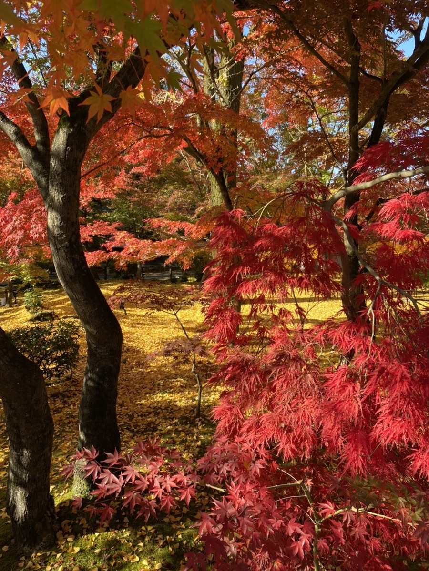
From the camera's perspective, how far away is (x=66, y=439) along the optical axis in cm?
436

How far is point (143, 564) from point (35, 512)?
93 cm

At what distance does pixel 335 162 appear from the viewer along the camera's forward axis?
566 centimetres

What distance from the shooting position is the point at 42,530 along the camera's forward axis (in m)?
2.72

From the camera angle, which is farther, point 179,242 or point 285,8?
point 179,242

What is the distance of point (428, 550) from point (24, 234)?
6.21 meters

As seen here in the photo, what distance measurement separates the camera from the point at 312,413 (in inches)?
80.7

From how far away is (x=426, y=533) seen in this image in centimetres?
142

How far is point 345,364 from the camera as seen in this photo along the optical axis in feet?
8.57

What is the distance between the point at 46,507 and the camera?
2748mm

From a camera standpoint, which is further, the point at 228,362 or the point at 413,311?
the point at 228,362

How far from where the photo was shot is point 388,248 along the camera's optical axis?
7.20 ft

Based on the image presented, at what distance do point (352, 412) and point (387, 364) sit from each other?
32 centimetres

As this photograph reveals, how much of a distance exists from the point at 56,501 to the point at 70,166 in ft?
9.75

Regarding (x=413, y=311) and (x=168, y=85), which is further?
(x=413, y=311)

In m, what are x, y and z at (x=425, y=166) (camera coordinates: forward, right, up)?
(2.06, 1.27, 0.71)

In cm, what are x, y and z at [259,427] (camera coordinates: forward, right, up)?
(232, 30, -96)

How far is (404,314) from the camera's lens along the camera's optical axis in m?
2.05

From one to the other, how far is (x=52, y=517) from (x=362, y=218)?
15.0 feet

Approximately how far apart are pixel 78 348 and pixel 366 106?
19.3ft

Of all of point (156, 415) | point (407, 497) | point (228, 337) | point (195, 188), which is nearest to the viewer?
point (407, 497)

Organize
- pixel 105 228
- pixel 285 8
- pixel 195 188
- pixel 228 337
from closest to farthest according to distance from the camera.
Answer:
pixel 228 337, pixel 285 8, pixel 105 228, pixel 195 188

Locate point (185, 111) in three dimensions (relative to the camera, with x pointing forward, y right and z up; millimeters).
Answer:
(4727, -404, 2401)
